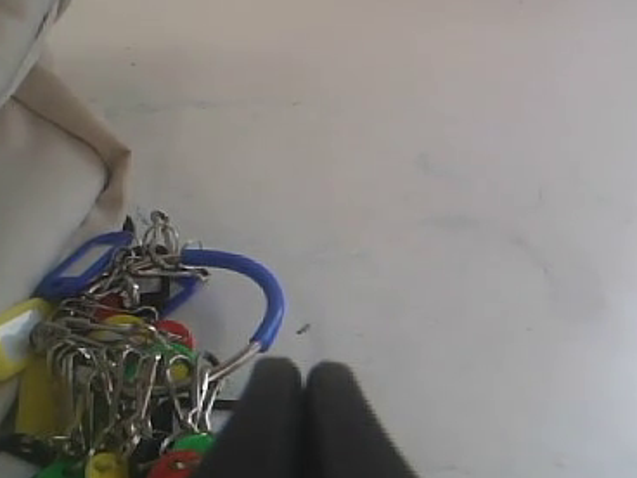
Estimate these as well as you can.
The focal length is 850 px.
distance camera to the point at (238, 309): 35.7 centimeters.
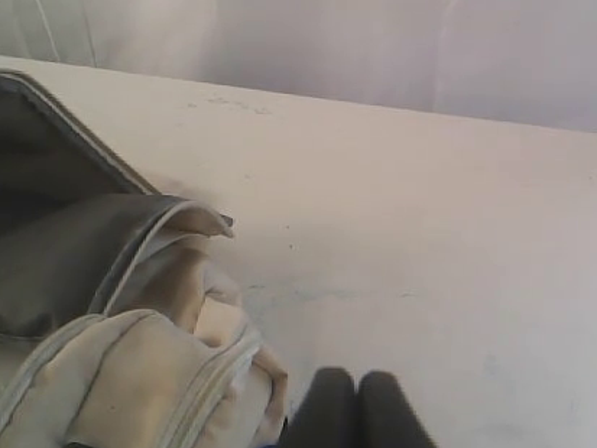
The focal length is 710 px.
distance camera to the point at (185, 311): 43.6 centimeters.
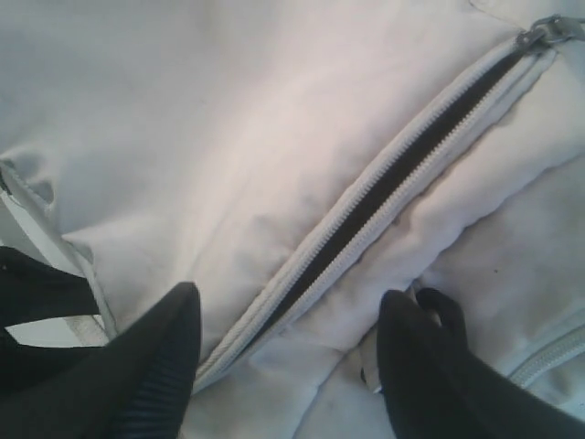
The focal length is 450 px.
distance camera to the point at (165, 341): 8.9 centimeters.
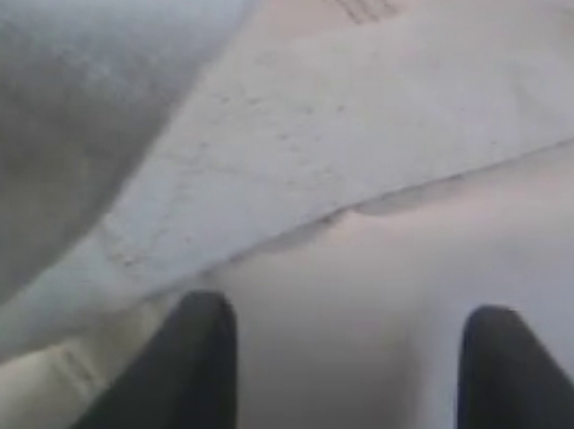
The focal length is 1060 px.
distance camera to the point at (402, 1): 19.3 centimeters.
